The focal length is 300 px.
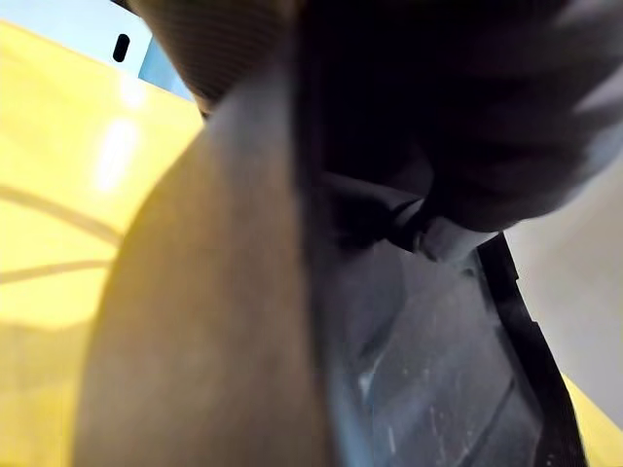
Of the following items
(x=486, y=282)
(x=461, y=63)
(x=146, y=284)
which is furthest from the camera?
(x=486, y=282)

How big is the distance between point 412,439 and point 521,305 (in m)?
0.127

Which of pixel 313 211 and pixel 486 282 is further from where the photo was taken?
pixel 486 282

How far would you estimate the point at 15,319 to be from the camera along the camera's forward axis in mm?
57

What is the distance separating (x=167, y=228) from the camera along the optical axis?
6.4cm

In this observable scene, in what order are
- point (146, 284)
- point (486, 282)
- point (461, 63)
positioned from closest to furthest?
1. point (461, 63)
2. point (146, 284)
3. point (486, 282)

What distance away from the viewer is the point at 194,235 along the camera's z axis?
60 millimetres

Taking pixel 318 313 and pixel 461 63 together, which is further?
pixel 318 313

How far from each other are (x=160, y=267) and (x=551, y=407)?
0.728 ft

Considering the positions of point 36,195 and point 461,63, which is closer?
point 461,63

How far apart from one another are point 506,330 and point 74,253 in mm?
203

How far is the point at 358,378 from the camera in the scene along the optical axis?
0.259 feet

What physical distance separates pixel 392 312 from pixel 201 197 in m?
0.068

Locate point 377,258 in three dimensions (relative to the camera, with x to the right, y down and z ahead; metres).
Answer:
(0.018, 0.002, 0.093)

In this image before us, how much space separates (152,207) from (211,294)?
0.098 ft

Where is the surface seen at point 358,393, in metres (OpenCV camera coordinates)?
(0.010, 0.036, 0.077)

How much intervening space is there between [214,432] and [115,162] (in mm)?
87

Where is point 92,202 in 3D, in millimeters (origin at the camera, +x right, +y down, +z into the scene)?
(-58, -12, 78)

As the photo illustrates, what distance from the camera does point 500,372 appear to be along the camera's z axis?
0.155 metres

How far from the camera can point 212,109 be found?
6.2 cm

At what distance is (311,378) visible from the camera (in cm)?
5.2

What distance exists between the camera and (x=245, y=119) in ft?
0.192

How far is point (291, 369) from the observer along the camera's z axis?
0.051 m
